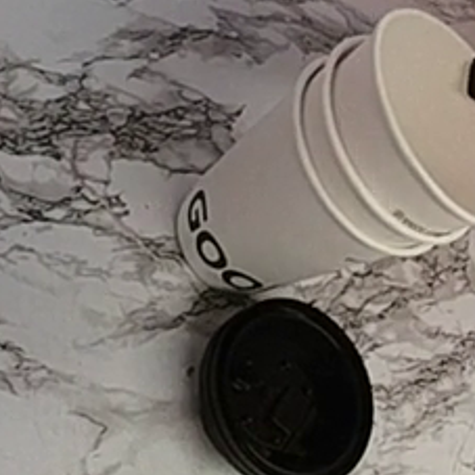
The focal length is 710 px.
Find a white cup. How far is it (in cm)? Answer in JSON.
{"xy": [440, 139], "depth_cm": 27.1}
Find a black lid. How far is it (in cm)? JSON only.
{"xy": [287, 398], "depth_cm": 32.1}
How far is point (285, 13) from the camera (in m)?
0.474
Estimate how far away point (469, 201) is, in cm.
25.6
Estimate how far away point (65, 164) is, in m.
0.328
